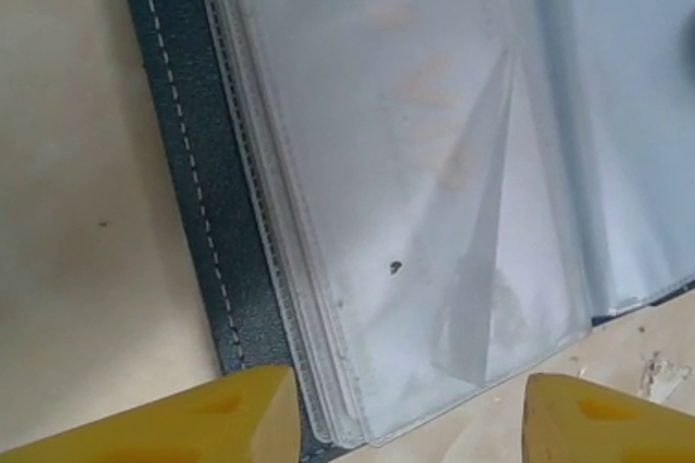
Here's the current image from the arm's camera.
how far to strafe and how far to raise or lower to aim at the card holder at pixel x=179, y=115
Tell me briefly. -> About 40 mm left and 21 mm up.
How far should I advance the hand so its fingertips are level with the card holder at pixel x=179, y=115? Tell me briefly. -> Around 44 mm forward.
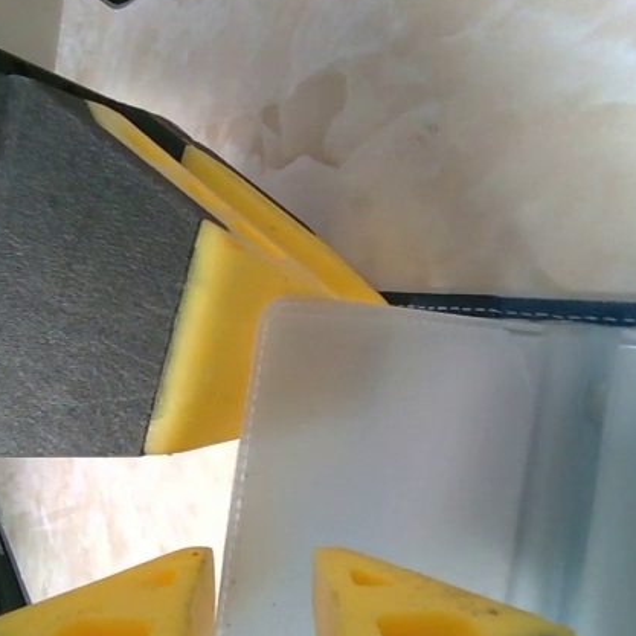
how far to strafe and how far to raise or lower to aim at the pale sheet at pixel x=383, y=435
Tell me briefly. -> About 20 mm right and 15 mm up.
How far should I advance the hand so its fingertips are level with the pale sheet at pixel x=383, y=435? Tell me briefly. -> Around 17 mm forward.
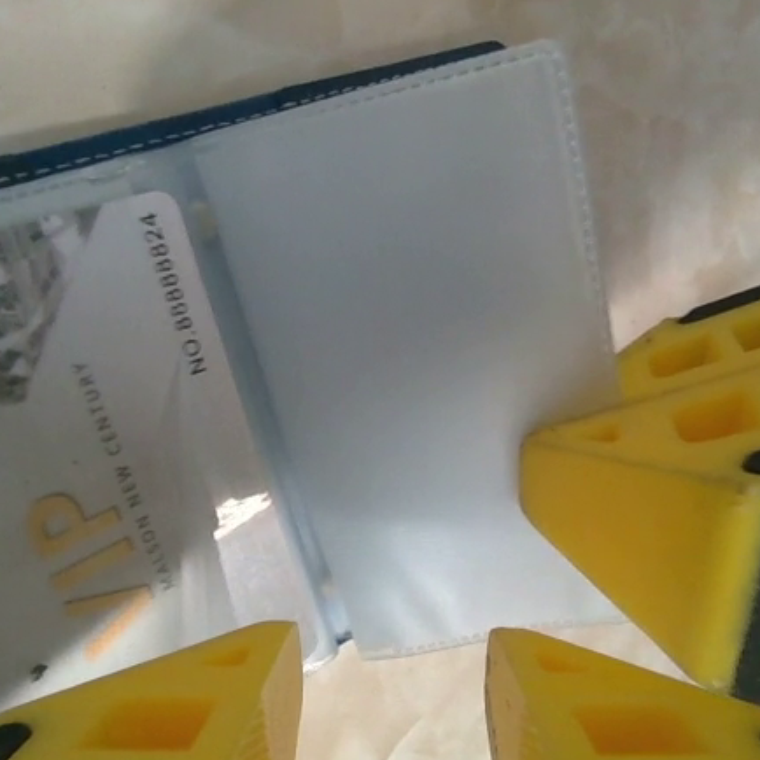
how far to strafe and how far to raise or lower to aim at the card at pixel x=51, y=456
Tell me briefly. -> About 48 mm left and 24 mm up.
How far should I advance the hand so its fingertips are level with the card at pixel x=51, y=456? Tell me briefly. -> Around 13 mm forward.
